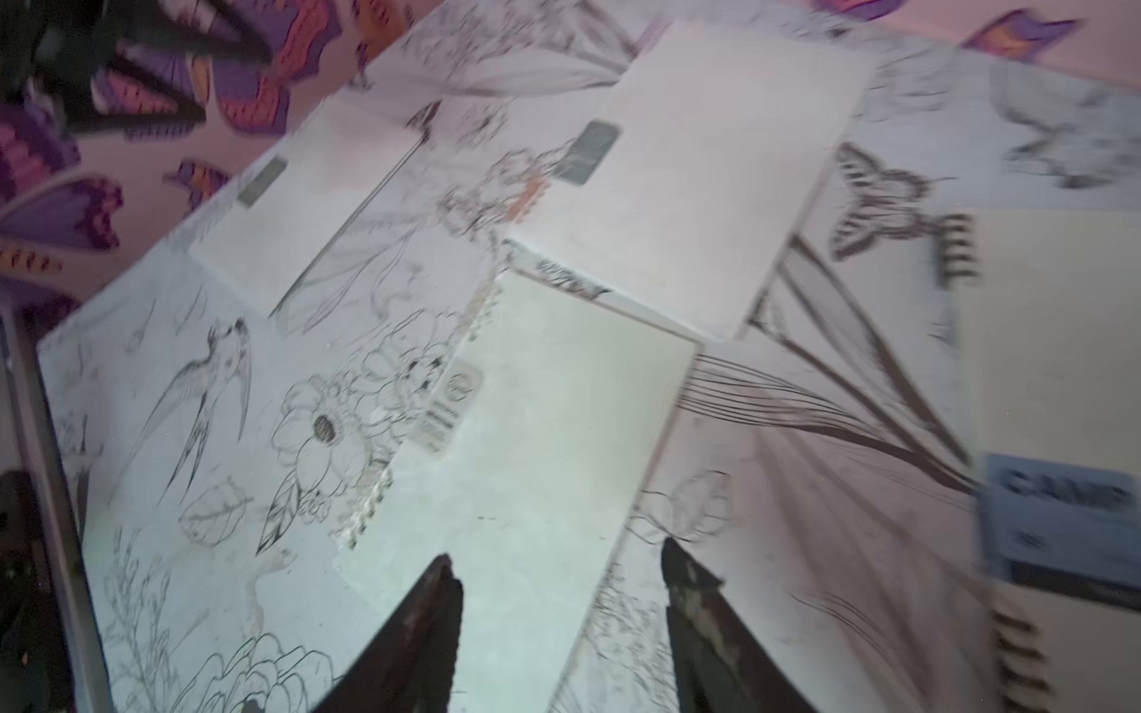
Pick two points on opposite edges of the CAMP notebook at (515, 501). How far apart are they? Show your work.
Actual size ≈ 15.1 cm
Edge pixels: (398, 451), (615, 544)
Apparent size = √((615 − 398)² + (544 − 451)²) = 236 px
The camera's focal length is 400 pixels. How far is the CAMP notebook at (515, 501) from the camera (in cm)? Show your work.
Distance from the camera = focal length × actual size ÷ apparent size = 400 × 15.1 ÷ 236 = 25.6 cm
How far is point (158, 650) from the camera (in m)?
0.253
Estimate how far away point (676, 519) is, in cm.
21.8
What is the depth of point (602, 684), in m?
0.198
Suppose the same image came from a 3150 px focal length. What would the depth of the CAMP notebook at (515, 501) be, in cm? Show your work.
Distance from the camera = focal length × actual size ÷ apparent size = 3150 × 15.1 ÷ 236 = 201.5 cm
